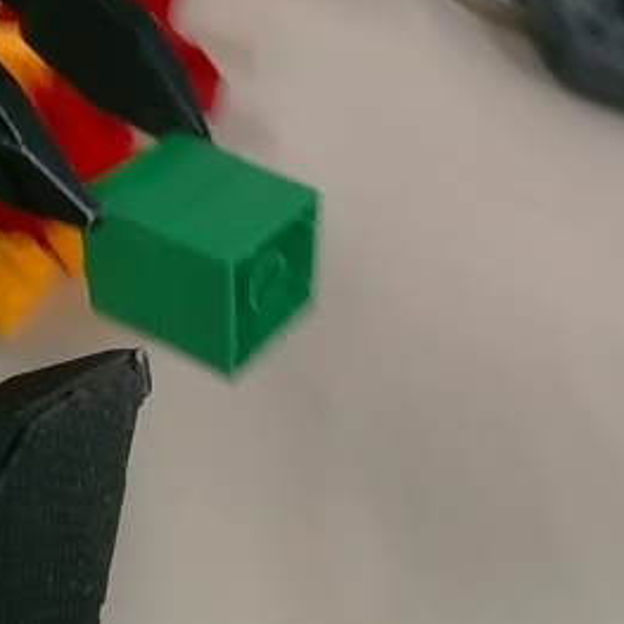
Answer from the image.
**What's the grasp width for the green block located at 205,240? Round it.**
Roughly 5 centimetres.

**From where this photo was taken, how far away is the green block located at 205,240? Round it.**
Roughly 18 centimetres.

